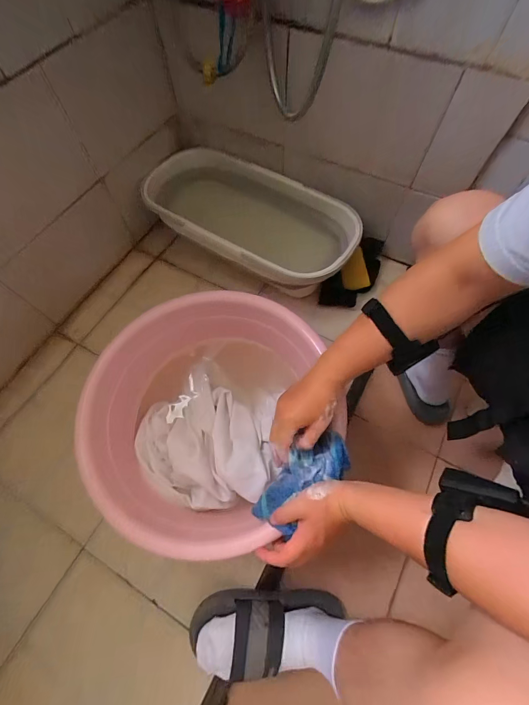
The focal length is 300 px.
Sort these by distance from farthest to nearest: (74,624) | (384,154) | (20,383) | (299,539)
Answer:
(20,383)
(384,154)
(74,624)
(299,539)

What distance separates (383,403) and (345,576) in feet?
1.179

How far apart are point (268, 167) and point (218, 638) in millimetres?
973

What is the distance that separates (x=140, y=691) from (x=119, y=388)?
47.3cm

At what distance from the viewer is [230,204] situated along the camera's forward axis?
2.802ft

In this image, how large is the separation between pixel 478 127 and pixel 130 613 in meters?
1.068

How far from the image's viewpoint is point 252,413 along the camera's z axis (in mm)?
589

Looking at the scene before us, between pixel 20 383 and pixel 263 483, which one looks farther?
pixel 20 383

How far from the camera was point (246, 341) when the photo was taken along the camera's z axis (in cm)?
63.6

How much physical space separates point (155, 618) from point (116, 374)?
42.0cm

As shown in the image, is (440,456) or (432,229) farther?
(440,456)

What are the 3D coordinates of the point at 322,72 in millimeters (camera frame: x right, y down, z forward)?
(94, -450, 489)

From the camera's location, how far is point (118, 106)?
660mm

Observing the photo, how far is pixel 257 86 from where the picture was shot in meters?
0.570

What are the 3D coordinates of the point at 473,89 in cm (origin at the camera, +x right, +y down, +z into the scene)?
(34.6, -43.6, 50.5)

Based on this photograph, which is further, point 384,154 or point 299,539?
point 384,154

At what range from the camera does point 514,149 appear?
0.511 meters

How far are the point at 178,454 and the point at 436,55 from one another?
0.732m

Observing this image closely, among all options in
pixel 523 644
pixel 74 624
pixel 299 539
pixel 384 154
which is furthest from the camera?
pixel 384 154

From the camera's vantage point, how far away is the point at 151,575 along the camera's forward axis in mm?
544

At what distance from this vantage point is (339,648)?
38.6cm

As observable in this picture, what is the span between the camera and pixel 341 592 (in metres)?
0.577

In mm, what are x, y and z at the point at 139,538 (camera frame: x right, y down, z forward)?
(-163, 244, 400)
